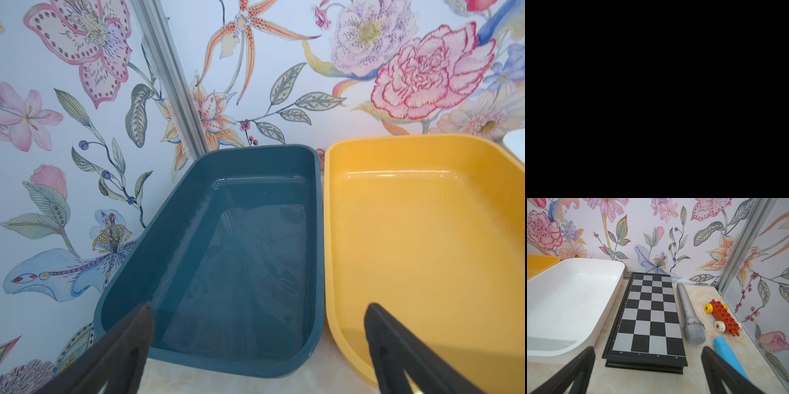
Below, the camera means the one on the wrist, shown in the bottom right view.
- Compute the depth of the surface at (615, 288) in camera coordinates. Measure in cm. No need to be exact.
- 31cm
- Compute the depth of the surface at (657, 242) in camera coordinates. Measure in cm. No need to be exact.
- 42cm
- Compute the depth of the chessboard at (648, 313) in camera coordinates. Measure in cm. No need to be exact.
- 29cm
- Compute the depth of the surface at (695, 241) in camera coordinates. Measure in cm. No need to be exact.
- 43cm
